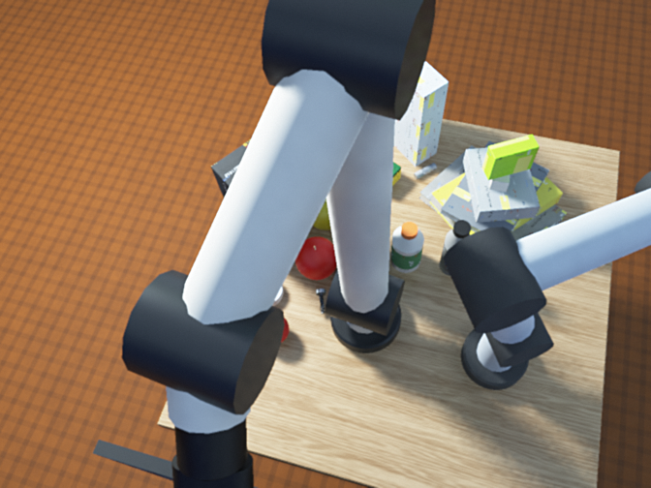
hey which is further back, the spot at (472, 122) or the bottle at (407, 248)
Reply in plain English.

The spot at (472, 122) is the farther one.

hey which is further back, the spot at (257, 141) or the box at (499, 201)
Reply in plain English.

The box at (499, 201) is the farther one.

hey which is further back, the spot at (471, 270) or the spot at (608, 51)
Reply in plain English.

The spot at (608, 51) is the farther one.

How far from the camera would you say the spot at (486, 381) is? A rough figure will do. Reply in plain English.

39 inches.

